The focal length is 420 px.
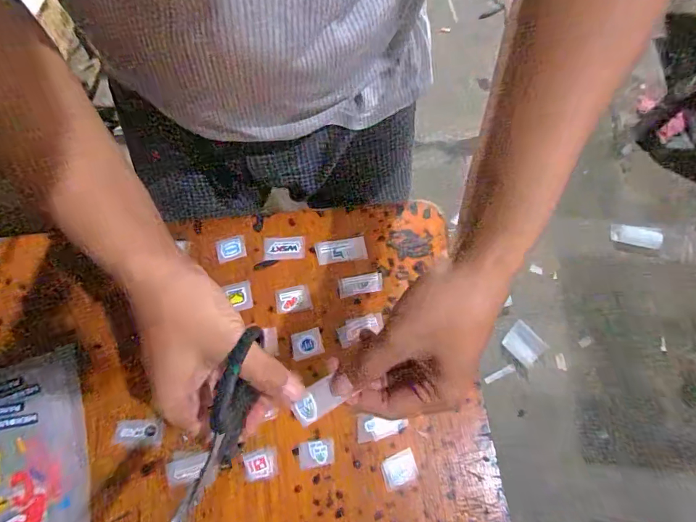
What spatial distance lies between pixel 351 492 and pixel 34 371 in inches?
13.40

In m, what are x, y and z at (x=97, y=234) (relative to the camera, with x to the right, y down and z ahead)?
(-0.155, -0.016, 0.263)

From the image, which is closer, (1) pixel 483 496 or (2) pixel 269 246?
(1) pixel 483 496

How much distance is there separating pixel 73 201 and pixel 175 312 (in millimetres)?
92

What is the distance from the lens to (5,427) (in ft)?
1.357

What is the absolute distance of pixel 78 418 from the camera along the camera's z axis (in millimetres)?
419

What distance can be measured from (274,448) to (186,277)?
21.8cm

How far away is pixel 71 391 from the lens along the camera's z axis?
0.425m

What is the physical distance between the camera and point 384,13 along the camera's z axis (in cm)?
32.4

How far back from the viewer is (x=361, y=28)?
1.045ft

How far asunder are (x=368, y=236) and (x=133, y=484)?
0.343 meters

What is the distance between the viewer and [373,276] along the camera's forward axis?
479mm

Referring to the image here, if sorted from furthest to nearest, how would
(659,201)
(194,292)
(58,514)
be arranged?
(659,201) > (58,514) > (194,292)

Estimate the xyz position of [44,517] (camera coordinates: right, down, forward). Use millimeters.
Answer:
(-276, 233, 386)

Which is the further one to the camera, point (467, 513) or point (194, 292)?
point (467, 513)

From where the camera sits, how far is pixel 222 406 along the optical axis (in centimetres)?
25.3

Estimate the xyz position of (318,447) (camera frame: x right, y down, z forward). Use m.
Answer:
(-0.029, 0.182, 0.415)

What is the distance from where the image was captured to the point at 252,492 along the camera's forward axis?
400 millimetres

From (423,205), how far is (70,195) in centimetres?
36.2

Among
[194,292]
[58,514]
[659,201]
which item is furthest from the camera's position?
[659,201]

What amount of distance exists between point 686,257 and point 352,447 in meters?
1.493

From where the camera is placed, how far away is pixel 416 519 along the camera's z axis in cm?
39.9

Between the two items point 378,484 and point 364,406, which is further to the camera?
point 378,484
